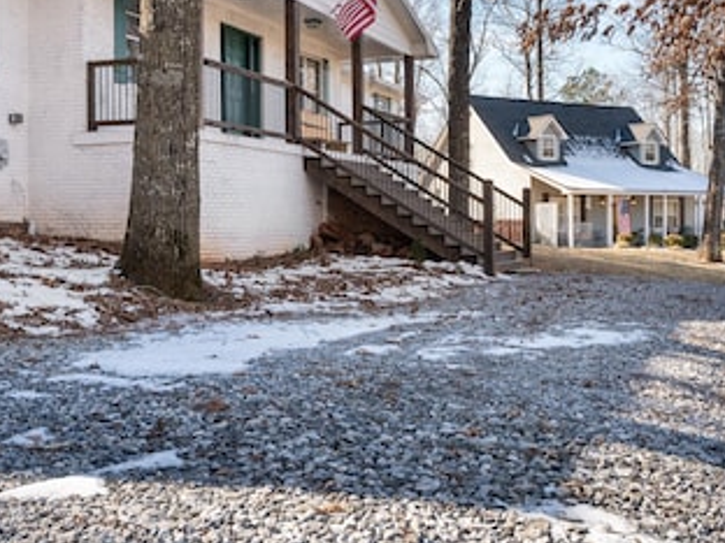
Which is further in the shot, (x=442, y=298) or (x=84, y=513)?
(x=442, y=298)

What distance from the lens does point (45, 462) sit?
112 inches

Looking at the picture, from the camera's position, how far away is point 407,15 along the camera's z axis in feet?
56.0

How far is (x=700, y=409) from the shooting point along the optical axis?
3.84m

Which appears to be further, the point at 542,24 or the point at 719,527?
the point at 542,24

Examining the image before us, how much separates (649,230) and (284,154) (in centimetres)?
2042

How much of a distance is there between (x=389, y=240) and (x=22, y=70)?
5.99m

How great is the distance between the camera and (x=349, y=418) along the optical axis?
11.1 ft

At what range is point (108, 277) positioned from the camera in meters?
7.62

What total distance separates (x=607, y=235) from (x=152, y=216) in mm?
23608

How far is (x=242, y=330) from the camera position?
5.87 metres

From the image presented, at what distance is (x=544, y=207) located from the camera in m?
28.9

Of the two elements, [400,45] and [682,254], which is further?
[682,254]

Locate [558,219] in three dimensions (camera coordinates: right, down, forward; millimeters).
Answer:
(6820, -1830, 28479)

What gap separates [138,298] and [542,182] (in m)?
22.7

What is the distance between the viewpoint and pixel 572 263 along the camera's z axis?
50.8 ft

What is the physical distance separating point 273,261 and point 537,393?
797 centimetres

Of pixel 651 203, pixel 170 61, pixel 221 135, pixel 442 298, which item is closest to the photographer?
pixel 170 61

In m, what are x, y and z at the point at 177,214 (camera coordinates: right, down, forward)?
(-1.65, -0.51, 7.40)

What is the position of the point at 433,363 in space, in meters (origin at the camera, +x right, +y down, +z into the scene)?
(0.40, 0.52, 4.70)

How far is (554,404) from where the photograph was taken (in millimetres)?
3732

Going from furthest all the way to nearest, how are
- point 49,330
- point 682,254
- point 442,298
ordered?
1. point 682,254
2. point 442,298
3. point 49,330

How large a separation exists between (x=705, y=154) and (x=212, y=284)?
4766cm
